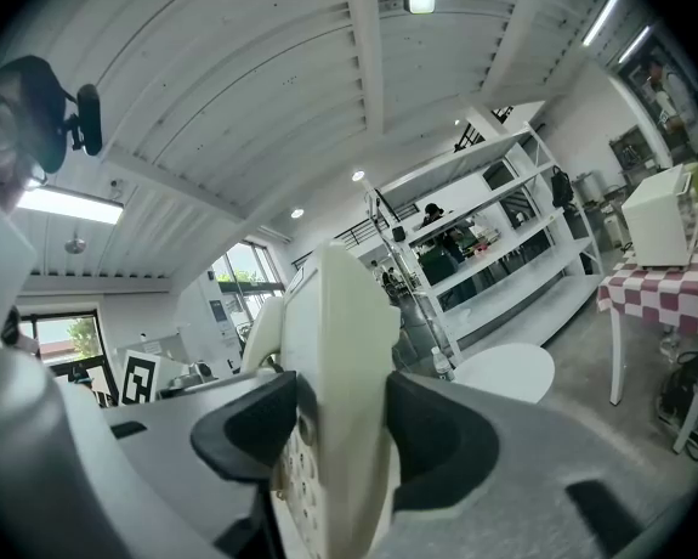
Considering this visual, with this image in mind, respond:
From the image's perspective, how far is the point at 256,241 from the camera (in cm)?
665.5

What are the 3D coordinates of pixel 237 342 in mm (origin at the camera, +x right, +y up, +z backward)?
(-2318, -1307, -3299)

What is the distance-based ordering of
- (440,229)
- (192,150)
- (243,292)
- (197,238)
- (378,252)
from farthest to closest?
(378,252)
(243,292)
(197,238)
(440,229)
(192,150)

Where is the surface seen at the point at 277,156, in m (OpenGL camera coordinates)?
(-0.744, 1.321, -1.652)

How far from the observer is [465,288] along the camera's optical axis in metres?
2.256

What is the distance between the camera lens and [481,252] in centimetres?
159.8

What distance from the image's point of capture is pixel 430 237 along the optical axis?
1.816 m

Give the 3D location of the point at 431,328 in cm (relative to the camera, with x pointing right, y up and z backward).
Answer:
(83.7, -49.2, -173.6)

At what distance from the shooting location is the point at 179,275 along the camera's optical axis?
225.9 cm

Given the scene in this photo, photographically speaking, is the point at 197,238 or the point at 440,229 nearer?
the point at 440,229

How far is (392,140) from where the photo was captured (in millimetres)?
1898

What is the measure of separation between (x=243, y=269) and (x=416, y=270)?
17.998 ft

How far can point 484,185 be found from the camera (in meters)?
3.357

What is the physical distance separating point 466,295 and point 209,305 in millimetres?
4435

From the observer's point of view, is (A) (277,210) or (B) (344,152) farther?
(A) (277,210)

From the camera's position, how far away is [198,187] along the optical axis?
4.536 feet

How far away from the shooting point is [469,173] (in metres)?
1.764

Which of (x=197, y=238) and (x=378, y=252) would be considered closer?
(x=197, y=238)

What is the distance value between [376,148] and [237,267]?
4.913 meters

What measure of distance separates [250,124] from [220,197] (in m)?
0.918

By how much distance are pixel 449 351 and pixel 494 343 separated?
1.535 ft

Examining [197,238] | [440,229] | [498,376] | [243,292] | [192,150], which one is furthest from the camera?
[243,292]

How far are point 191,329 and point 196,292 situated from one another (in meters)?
0.803
